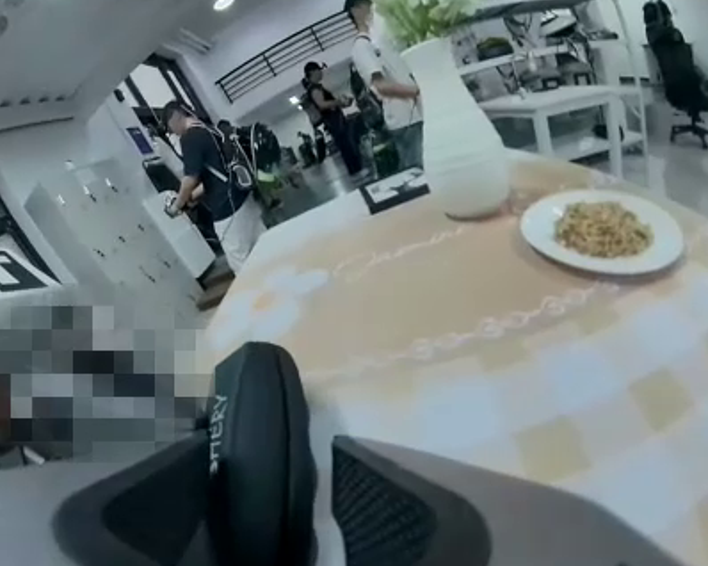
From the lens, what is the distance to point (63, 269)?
1404 millimetres

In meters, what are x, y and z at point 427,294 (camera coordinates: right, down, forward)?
(0.065, 0.010, 0.244)

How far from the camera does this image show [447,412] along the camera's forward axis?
14.8cm

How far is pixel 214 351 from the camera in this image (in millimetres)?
285

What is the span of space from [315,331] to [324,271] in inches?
4.80

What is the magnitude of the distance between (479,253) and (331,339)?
0.166 metres

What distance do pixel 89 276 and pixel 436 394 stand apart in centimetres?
252.4

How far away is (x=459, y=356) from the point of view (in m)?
0.178

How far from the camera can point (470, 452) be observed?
12.4 cm

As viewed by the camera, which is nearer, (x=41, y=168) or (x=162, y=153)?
(x=41, y=168)

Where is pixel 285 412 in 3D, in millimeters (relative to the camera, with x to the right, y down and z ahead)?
(-29, 60, 112)

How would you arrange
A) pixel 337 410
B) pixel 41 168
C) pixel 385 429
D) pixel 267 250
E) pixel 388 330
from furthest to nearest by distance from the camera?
pixel 41 168 → pixel 267 250 → pixel 388 330 → pixel 337 410 → pixel 385 429

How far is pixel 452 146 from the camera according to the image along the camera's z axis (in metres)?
0.287

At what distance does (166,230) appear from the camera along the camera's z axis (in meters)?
2.255

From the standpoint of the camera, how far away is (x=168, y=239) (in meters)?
2.254

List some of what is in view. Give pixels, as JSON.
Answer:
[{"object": "black glasses case", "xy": [255, 449]}]

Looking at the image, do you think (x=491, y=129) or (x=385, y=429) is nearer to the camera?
(x=385, y=429)

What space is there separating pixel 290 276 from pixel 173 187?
3211mm
